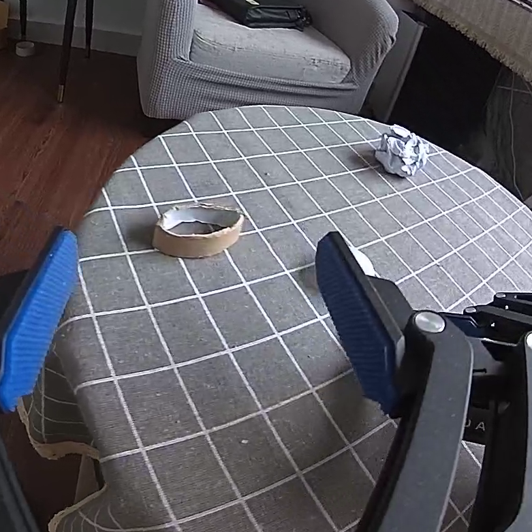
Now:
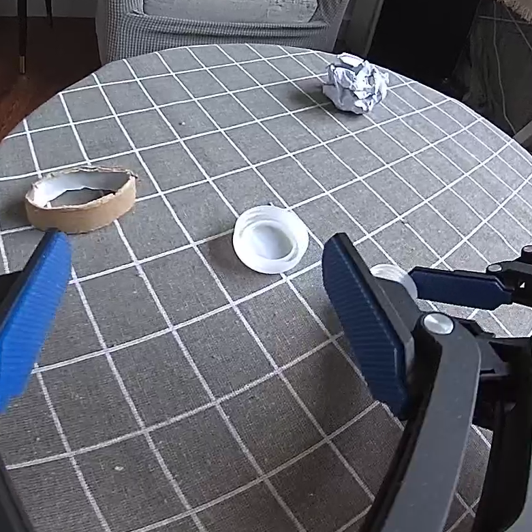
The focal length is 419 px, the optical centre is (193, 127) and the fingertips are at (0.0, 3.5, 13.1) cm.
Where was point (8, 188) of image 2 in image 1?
[129, 215]
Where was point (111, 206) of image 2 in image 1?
[225, 237]
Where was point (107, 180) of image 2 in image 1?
[218, 217]
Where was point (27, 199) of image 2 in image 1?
[159, 227]
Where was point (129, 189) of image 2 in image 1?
[239, 225]
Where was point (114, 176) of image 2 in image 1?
[225, 214]
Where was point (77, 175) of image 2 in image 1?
[193, 210]
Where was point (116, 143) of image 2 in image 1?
[215, 185]
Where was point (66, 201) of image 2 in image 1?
[185, 231]
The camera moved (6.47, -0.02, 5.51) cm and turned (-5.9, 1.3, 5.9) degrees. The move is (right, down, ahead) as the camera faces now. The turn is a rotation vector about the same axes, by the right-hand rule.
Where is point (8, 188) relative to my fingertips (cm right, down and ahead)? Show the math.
In image 1: (129, 215)
Lens distortion: too large to triangulate
Depth ≈ 23.2 cm
Right of the camera ≈ -11.1 cm
Down from the camera ≈ 3.7 cm
From the fingertips = (right, down, depth) - fingertips = (-11.1, 3.7, 23.2) - (0.0, 3.5, 13.1) = (-11.1, 0.2, 10.1) cm
Between the fingers? no
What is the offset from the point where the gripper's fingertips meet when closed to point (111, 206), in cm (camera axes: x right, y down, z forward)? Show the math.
In image 1: (225, 237)
Lens distortion: small
With the camera's turn undone = (225, 237) rotated by (5.9, -1.3, -5.9) degrees = (224, 189)
Disparity in x = 224 - 111 = 113 px
Pixels from centre = 224 - 193 = 31 px
Depth = (focal length × move right - pixels from centre × move ahead) / disparity = (419 × 6.47 - 31 × 5.51) / 113 = (2710.93 - 170.81) / 113 = 2540.12 / 113 = 22.5 cm
Right of the camera ≈ -4.6 cm
Down from the camera ≈ 4.3 cm
From the fingertips = (right, down, depth) - fingertips = (-4.6, 4.3, 22.5) - (0.0, 3.5, 13.1) = (-4.6, 0.8, 9.4) cm
Between the fingers? no
